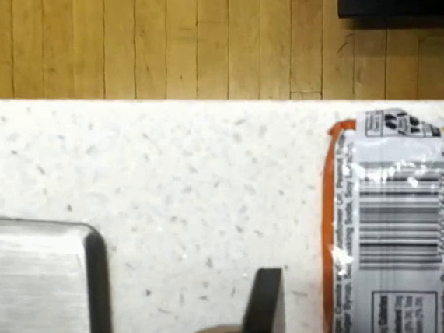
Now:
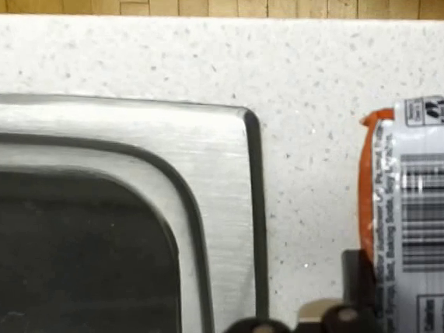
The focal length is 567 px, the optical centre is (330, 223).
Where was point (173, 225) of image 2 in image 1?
out of view
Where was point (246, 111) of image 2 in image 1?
[86, 229]
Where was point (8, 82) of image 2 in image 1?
out of view
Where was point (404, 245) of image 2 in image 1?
moved
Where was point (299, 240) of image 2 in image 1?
out of view
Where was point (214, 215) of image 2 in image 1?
out of view
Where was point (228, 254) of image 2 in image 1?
out of view
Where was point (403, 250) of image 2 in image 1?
moved
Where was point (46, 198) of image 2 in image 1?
out of view
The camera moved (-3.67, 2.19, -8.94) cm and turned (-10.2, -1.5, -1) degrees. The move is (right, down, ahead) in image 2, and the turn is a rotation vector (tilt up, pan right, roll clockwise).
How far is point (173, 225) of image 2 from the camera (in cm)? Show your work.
In image 1: out of view, so can't triangulate
Depth by eye ~ 30.6 cm
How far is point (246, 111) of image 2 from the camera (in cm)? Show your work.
In image 1: (86, 229)
Lens distortion: small
With the camera's turn undone = (86, 229) rotated by (10.2, 1.5, 1) degrees = (101, 123)
Shift in x = 101 - 246 = -145 px
Pixels from centre = 101 - 330 = -229 px
Depth = (focal length * move right - pixels from centre * move ahead) / shift = (567 * (-3.67) - (-229) * (-8.94)) / (-145) = (-2080.89 - 2047.26) / (-145) = -4128.15 / (-145) = 28.5 cm
